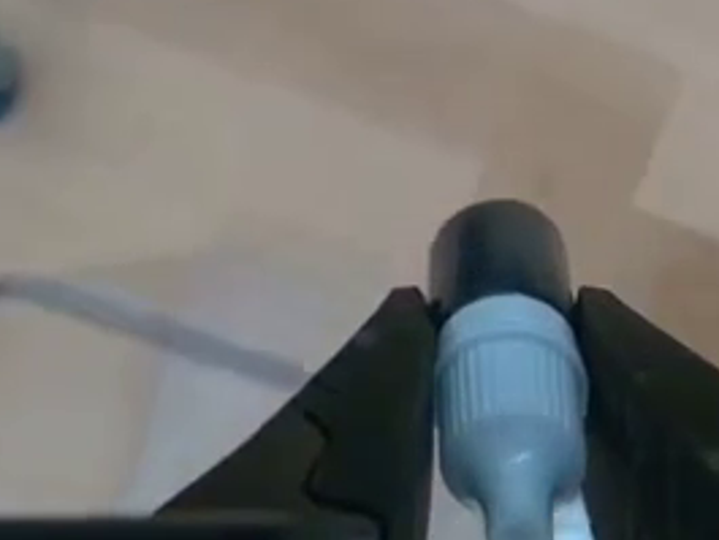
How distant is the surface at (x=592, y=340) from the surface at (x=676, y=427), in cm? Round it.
2 centimetres
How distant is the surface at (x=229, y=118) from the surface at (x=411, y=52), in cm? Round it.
7 centimetres
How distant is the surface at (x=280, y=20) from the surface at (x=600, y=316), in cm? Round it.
22 centimetres
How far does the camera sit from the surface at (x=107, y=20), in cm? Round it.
The depth is 30 centimetres.
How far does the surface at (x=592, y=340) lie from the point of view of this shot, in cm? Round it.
The surface at (x=592, y=340) sits about 9 centimetres away.
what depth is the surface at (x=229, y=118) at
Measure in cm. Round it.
Close to 30 centimetres.
